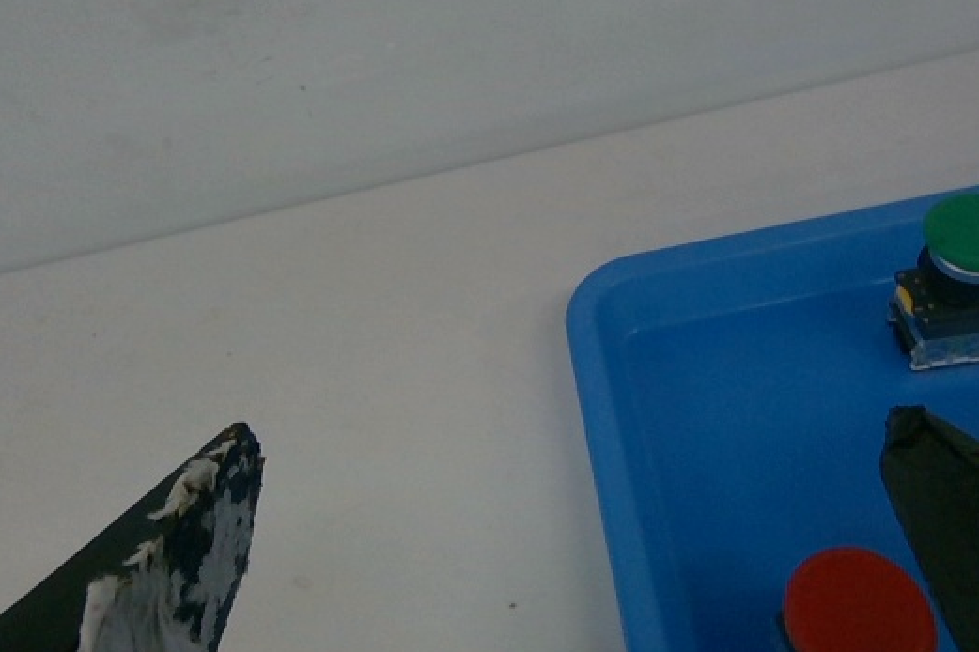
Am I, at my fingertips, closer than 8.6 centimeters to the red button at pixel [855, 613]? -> no
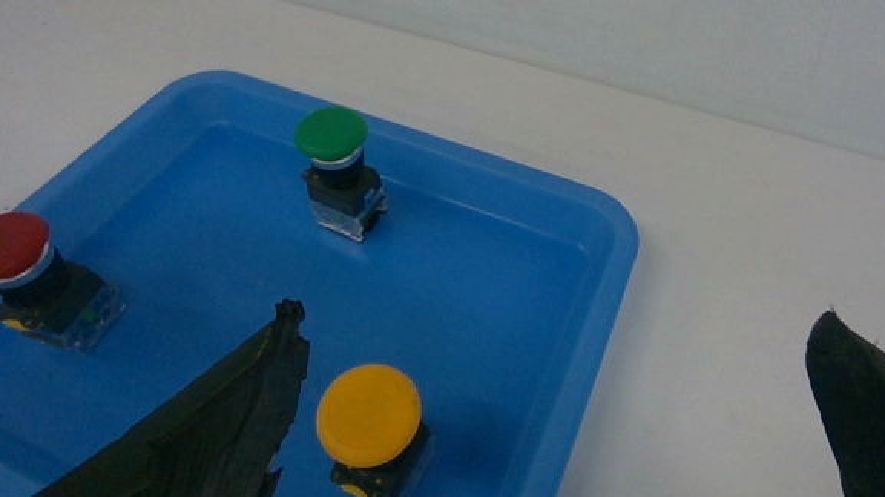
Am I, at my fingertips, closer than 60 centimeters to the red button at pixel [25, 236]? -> yes
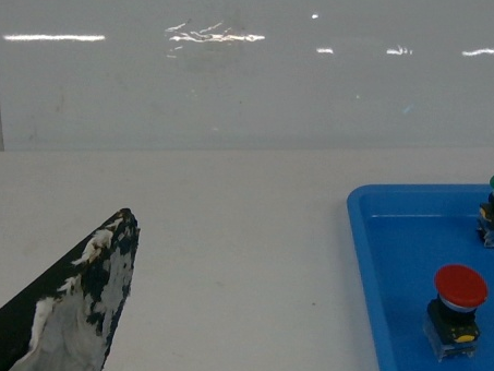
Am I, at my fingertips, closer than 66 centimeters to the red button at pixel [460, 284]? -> yes
